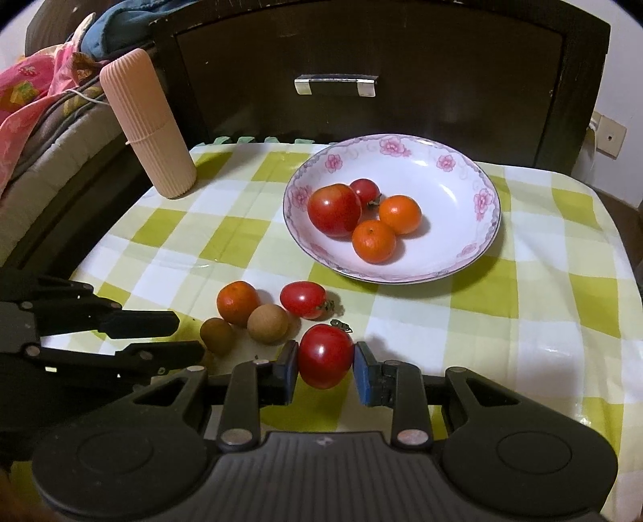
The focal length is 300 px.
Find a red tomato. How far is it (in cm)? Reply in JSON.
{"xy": [324, 357], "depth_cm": 13.3}
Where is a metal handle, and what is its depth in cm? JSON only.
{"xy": [336, 85], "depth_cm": 26.8}
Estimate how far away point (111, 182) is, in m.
0.337
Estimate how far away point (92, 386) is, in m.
0.093
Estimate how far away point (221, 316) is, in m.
0.216
